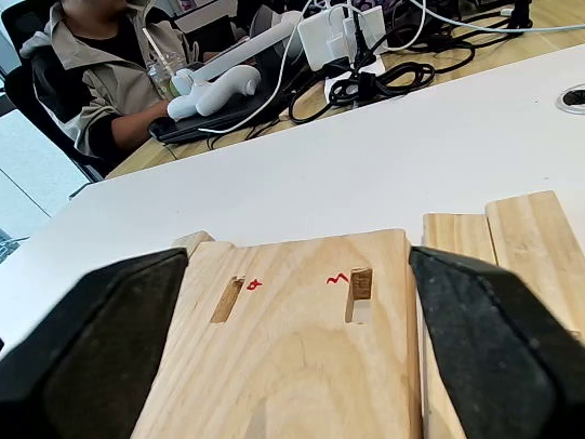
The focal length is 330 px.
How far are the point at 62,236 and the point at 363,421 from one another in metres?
0.528

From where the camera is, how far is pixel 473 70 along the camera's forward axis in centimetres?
42.6

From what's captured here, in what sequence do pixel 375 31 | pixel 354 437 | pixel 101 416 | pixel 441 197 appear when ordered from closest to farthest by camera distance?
pixel 101 416 → pixel 354 437 → pixel 441 197 → pixel 375 31

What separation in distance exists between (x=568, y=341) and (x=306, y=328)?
0.132 metres

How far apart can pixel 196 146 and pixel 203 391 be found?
0.525 metres

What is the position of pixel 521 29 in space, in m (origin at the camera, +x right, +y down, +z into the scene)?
(0.308, -0.254, 0.448)

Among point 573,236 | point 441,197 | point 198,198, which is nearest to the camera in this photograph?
point 573,236

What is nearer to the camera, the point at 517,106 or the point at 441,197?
the point at 441,197

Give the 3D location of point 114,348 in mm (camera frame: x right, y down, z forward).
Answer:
(-35, 26, 65)

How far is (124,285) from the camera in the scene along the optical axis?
6.9 centimetres

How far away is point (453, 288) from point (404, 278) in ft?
0.341

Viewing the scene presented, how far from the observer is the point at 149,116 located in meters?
0.846

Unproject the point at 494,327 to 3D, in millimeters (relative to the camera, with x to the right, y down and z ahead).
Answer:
(38, 20, 60)

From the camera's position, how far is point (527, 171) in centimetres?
23.6

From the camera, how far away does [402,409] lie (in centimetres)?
12.6

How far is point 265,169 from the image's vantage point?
0.406 metres

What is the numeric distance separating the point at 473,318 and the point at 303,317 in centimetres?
12.2

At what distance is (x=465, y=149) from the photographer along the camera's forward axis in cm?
28.3

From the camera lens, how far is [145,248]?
0.365 metres

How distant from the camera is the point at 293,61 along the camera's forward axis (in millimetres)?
682

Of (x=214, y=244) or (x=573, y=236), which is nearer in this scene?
(x=573, y=236)

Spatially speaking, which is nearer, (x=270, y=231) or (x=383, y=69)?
(x=270, y=231)
